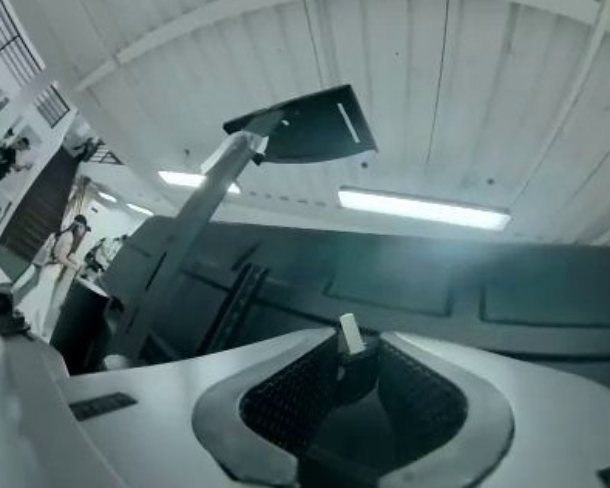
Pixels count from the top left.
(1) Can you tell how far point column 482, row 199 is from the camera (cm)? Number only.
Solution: 158.0
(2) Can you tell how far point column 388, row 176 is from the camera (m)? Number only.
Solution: 1.832
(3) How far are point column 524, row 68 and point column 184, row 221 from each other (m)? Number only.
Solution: 1.520
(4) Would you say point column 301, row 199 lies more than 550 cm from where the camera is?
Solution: No.
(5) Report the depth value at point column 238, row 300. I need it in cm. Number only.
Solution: 25.6
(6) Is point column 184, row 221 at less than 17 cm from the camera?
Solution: No.
